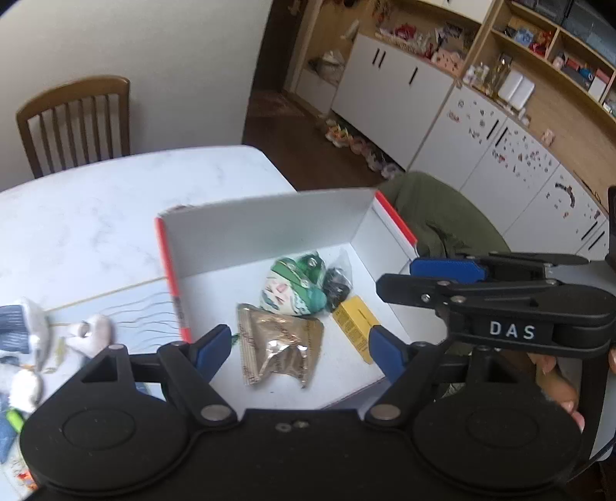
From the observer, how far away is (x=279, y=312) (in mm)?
319

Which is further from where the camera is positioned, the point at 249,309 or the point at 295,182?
the point at 295,182

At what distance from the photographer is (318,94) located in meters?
2.41

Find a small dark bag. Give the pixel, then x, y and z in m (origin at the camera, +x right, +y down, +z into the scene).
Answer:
(338,286), at (0.043, 0.028, 0.346)

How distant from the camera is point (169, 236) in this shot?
272 mm

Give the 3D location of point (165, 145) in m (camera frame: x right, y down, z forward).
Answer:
(-0.614, -0.527, 1.110)

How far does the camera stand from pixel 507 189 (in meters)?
1.32

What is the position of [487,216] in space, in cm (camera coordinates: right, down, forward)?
(114.1, -28.9, 148.8)

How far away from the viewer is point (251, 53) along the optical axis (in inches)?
37.73

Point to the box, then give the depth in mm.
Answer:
(268, 227), 339 mm

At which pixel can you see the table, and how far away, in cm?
(96, 216), 35.0 cm

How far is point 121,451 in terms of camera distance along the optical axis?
40mm

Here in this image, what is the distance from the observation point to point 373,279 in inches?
16.32

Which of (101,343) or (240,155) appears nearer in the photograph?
(101,343)

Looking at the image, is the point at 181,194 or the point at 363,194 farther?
the point at 181,194

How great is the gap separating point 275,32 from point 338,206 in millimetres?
2818

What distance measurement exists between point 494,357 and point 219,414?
0.282 feet

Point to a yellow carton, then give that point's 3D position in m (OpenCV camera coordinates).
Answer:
[357,325], at (0.063, 0.072, 0.325)

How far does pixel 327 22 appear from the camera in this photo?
2043 mm

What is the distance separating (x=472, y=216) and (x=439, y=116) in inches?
53.31

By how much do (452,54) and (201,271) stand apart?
2.15 metres

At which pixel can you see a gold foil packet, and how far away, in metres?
(279, 349), 0.267 metres
